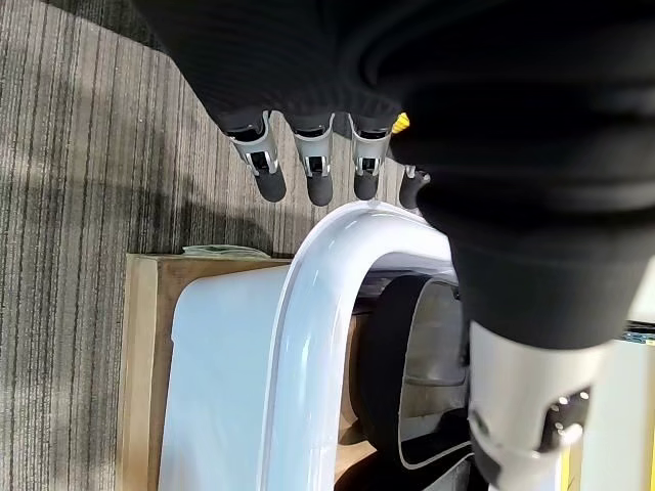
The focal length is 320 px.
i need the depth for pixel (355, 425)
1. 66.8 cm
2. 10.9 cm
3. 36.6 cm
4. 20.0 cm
4
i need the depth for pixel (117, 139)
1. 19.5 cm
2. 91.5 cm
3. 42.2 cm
3
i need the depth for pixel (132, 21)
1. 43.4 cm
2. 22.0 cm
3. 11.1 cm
1
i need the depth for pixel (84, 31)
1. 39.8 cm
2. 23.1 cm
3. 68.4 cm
1
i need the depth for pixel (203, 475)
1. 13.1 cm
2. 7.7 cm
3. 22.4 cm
3
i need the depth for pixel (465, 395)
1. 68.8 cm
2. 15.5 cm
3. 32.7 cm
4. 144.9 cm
3
